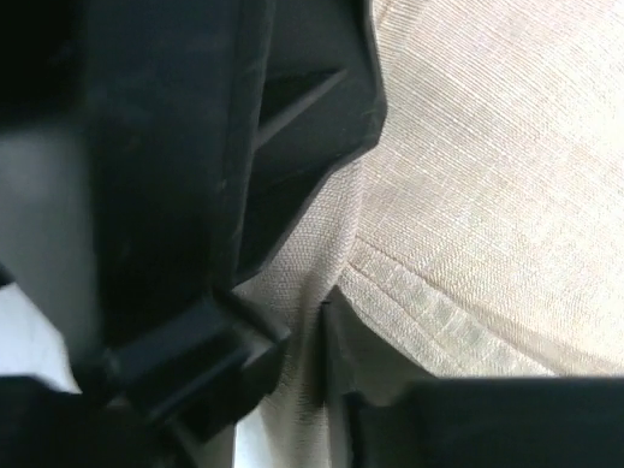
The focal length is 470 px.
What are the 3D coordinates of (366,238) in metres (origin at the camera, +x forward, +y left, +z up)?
(0.152, -0.017, -0.002)

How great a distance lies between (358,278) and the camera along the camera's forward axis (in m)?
0.156

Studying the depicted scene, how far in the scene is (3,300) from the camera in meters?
0.146

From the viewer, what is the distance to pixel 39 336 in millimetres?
151

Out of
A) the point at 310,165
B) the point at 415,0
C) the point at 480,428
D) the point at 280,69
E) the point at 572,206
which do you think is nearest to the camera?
the point at 480,428

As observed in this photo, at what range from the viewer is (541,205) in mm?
154

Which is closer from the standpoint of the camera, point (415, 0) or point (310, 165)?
point (310, 165)

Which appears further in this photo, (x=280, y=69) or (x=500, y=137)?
(x=500, y=137)

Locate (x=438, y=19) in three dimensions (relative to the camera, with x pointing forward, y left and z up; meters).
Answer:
(0.132, -0.035, 0.060)

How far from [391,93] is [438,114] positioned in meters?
0.016

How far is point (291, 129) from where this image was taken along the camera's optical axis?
0.305 feet

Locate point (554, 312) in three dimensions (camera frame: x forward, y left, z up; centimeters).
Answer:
(16.8, -8.6, -2.8)

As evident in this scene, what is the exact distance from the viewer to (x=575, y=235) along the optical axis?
159mm

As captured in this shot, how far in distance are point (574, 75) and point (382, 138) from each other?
0.198 feet

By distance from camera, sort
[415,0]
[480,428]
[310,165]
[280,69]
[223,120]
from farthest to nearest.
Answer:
1. [415,0]
2. [310,165]
3. [280,69]
4. [223,120]
5. [480,428]

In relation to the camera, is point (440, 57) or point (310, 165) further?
point (440, 57)

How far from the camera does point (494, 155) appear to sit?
14.7cm

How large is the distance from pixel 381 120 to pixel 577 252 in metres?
0.088

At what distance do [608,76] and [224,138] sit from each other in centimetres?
13.8

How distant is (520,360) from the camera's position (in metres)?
0.174

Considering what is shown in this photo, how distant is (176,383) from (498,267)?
0.414ft

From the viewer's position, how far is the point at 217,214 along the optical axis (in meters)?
0.060
